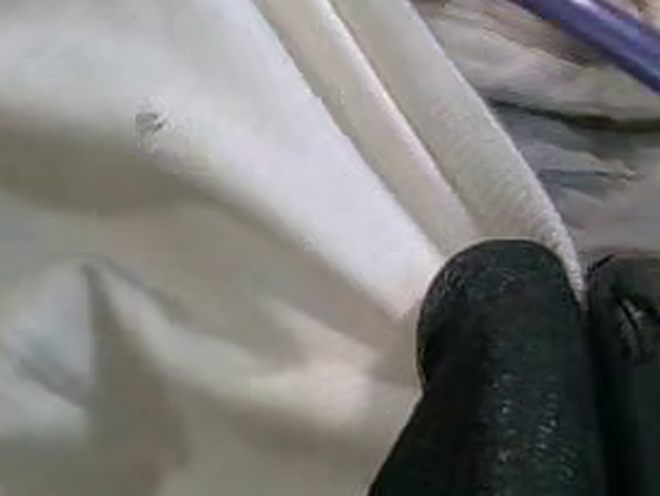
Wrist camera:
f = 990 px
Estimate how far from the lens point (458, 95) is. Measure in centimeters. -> It's about 10.5 cm away.
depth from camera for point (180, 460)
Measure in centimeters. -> I'd estimate 13.7 cm.
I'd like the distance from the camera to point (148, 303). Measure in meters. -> I'd estimate 0.132 m.
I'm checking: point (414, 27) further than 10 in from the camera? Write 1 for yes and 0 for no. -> 0
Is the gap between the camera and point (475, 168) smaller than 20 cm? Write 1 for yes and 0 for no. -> 1
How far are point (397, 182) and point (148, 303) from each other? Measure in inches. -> I get 1.6 in.
